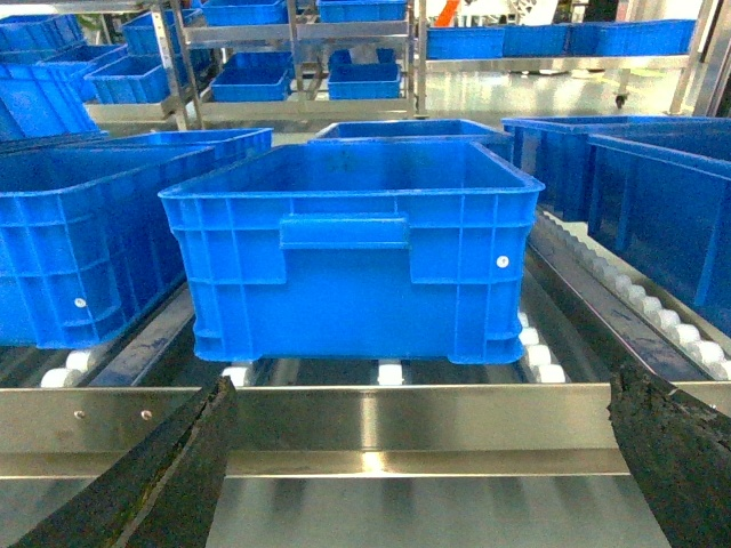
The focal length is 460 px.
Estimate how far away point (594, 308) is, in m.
0.486
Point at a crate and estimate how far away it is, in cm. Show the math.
Pixel: (359, 250)
Edges: (182, 249), (522, 253)
Size in pixels = sqrt((522 - 182)^2 + (253 - 249)^2) = 340 px
Real size: about 28.9 cm
Distance from the camera = focal length * real size / size in pixels = 460 * 28.9 / 340 = 39.1 cm
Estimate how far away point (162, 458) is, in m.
0.073
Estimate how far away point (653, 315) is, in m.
0.539
